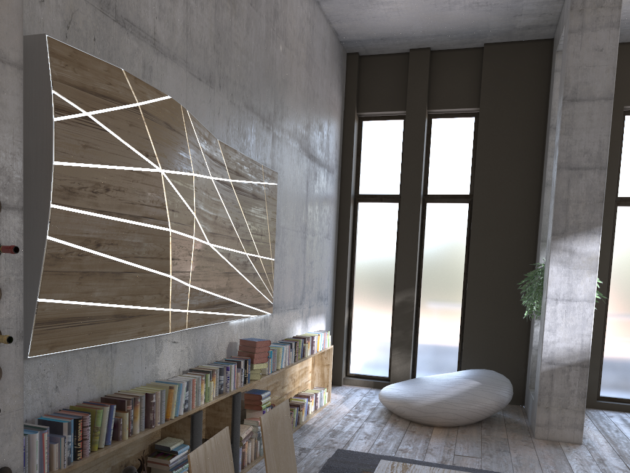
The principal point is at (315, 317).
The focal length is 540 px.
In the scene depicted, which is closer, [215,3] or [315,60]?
[215,3]

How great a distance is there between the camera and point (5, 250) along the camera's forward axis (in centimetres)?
208

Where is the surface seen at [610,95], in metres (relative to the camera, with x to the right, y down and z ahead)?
(3.15, -2.37, 5.76)

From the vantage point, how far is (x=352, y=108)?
8.23 meters

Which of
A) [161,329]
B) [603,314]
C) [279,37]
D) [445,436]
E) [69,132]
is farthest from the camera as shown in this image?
[603,314]

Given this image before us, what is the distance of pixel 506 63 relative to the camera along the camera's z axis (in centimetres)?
757

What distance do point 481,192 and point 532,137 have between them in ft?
3.23

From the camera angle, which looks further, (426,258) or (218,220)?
(426,258)

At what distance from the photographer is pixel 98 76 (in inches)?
107

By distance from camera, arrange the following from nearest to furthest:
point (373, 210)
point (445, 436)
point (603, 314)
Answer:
point (445, 436) < point (603, 314) < point (373, 210)

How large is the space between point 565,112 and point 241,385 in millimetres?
4576

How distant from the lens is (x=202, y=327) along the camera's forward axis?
4462 millimetres

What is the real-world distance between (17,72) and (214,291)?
2.37 meters

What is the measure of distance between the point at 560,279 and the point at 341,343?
3.53m

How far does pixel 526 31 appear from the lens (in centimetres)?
722

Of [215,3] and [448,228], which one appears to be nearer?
[215,3]

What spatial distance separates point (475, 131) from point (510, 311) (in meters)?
2.73

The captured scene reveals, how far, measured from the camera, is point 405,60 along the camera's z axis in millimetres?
8085

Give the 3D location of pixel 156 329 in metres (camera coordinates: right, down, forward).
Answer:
(-1.07, 0.08, 3.64)

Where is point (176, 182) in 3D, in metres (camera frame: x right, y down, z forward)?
(-0.86, -0.84, 3.37)

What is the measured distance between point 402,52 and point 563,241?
159 inches

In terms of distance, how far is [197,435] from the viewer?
393cm

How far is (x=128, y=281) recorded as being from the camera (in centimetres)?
317
